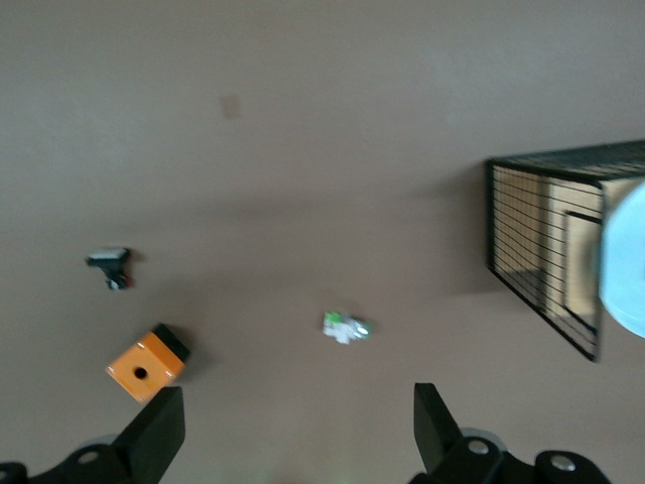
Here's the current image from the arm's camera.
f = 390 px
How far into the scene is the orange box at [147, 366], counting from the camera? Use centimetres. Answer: 56.3 centimeters
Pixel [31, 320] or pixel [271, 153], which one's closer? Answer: pixel [271, 153]
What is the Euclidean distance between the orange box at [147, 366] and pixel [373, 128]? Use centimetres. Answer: 46.3 centimeters
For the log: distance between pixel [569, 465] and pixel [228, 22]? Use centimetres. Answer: 55.2 centimeters
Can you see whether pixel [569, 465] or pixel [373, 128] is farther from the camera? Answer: pixel [373, 128]
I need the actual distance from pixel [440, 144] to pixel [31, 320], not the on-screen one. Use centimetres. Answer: 68.5 centimeters
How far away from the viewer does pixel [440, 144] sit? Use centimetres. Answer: 52.2 centimeters
